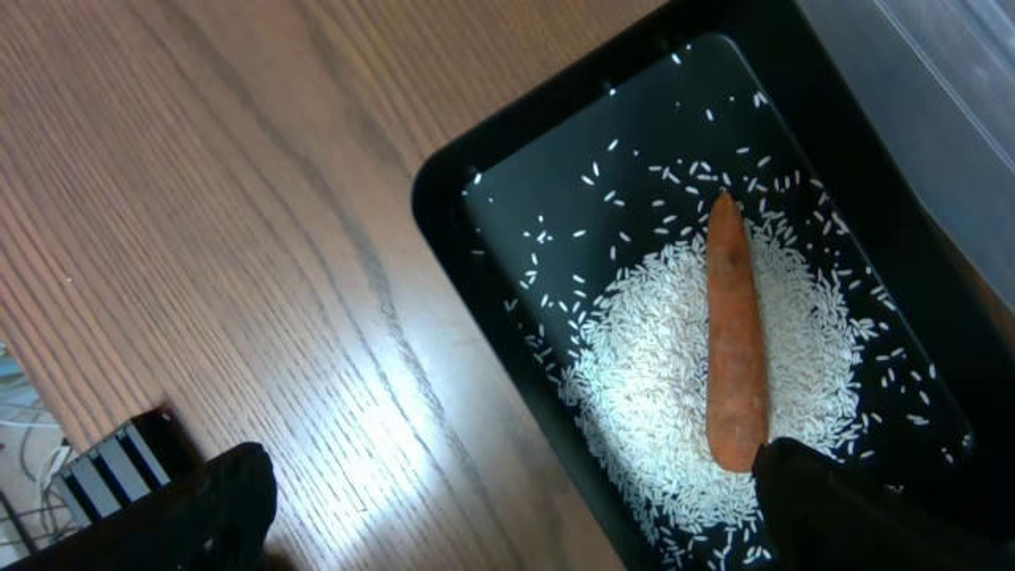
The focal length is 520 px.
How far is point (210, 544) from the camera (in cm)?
8.2
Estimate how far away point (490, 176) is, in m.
0.262
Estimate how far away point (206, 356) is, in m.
0.285
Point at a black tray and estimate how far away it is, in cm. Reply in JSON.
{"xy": [714, 29], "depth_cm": 24.7}
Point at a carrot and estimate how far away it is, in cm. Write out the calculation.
Pixel: (738, 365)
Opposite edges: (737, 205), (737, 471)
Apparent size = 471 - 205 = 266 px
Physical size ≈ 12.4 cm
Depth = focal length * physical size / apparent size = 520 * 12.4 / 266 = 24.2 cm
